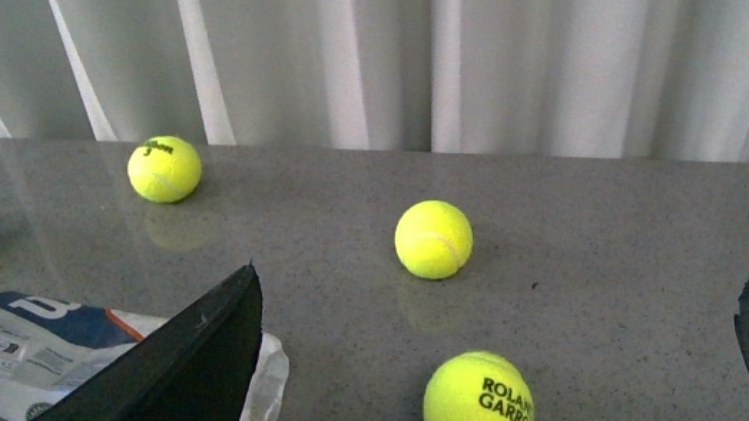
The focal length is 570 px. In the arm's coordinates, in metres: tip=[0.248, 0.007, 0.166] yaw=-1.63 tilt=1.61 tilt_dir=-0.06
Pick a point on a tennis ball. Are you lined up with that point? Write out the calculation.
Tennis ball: at (479, 408)
Going straight down, the gripper lands: below the picture
Offset right in the picture ≈ 0.006 m
Offset up in the picture ≈ 0.147 m
Picture right, in the arm's axes = (cos(yaw), sin(yaw)) = (cos(-1.63), sin(-1.63)) = (-0.059, -0.998)
Picture up, in the arm's axes = (-sin(yaw), cos(yaw)) = (0.998, -0.059)
Move = offset right × picture right + offset up × picture up = 0.006 × (-0.059, -0.998) + 0.147 × (0.998, -0.059) = (0.146, -0.015) m
Goal = tip + move = (0.248, 0.007) + (0.146, -0.015) = (0.394, -0.008) m
Length of the move = √(0.146² + (-0.015)²) = 0.147 m
Lined up (within 0.02 m)? 0.147 ≥ 0.02, so no
